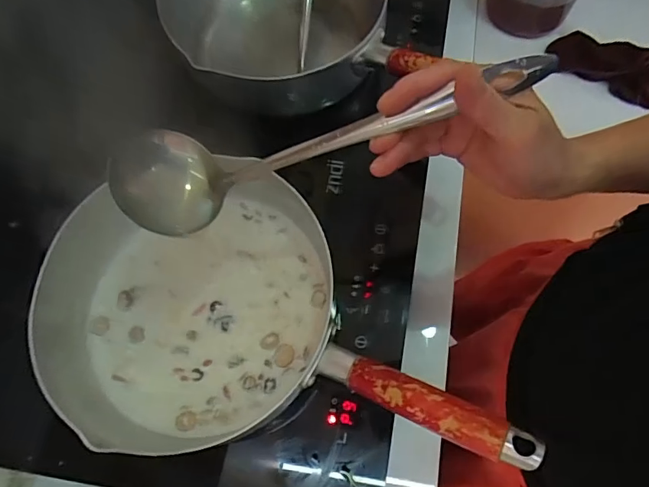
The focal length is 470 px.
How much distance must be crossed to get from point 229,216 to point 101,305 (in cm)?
13.3

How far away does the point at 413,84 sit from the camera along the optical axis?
0.866ft

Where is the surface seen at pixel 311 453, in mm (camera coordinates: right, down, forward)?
(-10, 174, 388)

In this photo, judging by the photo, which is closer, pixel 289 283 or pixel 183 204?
pixel 183 204

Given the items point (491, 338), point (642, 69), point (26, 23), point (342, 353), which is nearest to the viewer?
point (342, 353)

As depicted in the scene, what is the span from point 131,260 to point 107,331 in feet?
0.21

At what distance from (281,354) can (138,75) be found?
2.110ft

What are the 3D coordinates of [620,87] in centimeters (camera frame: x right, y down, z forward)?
(39.3, -20.8, 59.0)

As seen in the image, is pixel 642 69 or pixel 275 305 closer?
pixel 275 305

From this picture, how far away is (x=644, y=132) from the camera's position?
1.009 feet

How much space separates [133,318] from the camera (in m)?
0.41

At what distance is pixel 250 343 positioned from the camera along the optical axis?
15.68 inches

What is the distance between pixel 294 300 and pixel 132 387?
14.7 centimetres

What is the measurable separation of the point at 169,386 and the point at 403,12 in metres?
1.02

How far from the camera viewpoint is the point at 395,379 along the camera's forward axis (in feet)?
1.02

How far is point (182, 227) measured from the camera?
1.010 ft

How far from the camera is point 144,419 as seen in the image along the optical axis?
1.255ft

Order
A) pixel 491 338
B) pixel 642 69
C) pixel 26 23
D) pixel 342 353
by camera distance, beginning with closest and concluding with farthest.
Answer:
pixel 342 353 < pixel 491 338 < pixel 642 69 < pixel 26 23

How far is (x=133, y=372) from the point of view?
0.40 metres

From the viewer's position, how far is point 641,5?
0.71m

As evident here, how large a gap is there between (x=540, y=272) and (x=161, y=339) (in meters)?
0.39

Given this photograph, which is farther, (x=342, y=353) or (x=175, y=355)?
(x=175, y=355)

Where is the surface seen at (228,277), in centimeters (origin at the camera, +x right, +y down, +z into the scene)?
(-8.4, 3.0, 42.1)
